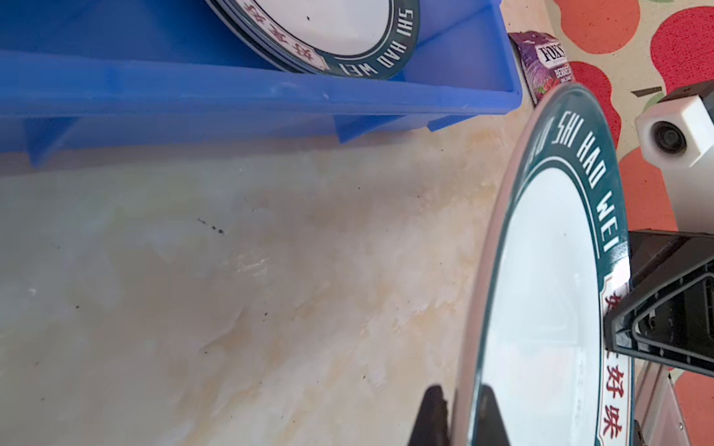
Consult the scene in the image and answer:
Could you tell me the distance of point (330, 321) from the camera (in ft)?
0.940

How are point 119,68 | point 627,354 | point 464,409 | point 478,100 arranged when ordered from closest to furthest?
point 464,409, point 119,68, point 627,354, point 478,100

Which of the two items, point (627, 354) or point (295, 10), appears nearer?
point (627, 354)

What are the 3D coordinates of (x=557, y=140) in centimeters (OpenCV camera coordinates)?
(6.9, -2.6, 14.0)

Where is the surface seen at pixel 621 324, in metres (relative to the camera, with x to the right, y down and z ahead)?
(0.125, 0.046, 0.197)

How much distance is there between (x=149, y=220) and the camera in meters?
0.233

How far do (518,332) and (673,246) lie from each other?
139 mm

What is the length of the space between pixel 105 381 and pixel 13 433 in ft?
0.090

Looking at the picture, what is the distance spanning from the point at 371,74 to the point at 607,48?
1.827ft

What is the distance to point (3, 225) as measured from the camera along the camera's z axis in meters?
0.202

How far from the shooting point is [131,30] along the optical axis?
233 mm

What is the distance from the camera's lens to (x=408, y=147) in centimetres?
35.7

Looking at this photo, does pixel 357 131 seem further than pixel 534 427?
Yes

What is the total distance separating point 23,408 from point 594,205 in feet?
0.738

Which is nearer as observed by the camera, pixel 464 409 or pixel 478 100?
pixel 464 409

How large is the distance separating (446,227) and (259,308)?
0.559ft

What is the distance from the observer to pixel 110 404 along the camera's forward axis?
0.709 feet

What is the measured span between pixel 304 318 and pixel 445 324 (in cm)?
12.5

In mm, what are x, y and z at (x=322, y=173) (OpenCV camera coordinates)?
(-19, -32, 299)

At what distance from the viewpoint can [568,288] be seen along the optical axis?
0.563 feet

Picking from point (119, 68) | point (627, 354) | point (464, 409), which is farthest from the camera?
point (627, 354)

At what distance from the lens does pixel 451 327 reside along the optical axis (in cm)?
35.6

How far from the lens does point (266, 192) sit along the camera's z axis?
0.893ft
